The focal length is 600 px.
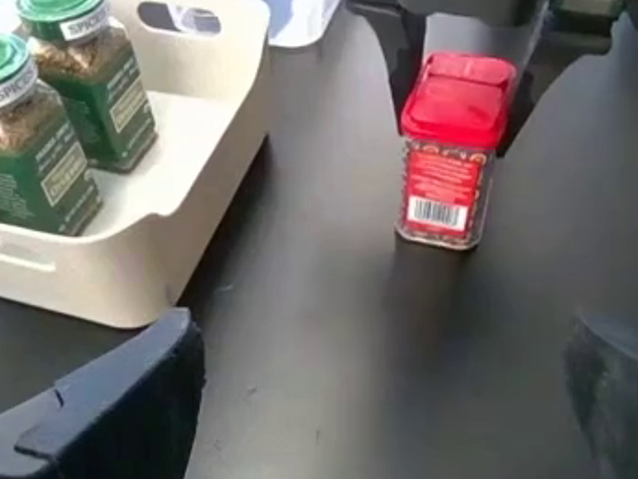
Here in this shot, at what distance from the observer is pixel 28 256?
0.310m

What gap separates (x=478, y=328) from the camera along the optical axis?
301mm

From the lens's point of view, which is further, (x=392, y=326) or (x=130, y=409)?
(x=392, y=326)

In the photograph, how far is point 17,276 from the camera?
285 mm

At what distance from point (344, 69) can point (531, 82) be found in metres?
0.203

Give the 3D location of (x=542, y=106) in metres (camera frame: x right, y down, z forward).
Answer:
(0.154, -0.092, 0.409)

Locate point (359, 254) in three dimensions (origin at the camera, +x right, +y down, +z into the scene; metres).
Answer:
(0.023, 0.008, 0.332)

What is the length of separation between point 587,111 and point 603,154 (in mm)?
43

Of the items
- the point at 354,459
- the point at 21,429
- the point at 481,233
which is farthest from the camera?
the point at 481,233

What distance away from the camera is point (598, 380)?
9.3 cm

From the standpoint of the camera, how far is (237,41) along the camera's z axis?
1.220 feet

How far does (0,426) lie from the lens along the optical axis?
0.065m

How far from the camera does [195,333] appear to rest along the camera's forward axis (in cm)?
9.7

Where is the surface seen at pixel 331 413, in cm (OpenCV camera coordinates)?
(0.6, 7.9, 27.4)

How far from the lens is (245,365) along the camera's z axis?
29.2 centimetres

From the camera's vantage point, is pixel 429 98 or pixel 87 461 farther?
pixel 429 98

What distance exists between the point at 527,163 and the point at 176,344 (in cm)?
33.0

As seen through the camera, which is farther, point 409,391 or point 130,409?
point 409,391

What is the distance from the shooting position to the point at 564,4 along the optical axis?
235 mm

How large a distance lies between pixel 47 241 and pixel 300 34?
0.915 ft

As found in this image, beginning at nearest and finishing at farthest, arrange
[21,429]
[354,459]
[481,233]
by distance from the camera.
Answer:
[21,429] < [354,459] < [481,233]

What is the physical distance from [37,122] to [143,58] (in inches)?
5.33

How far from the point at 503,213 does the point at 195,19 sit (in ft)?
0.745
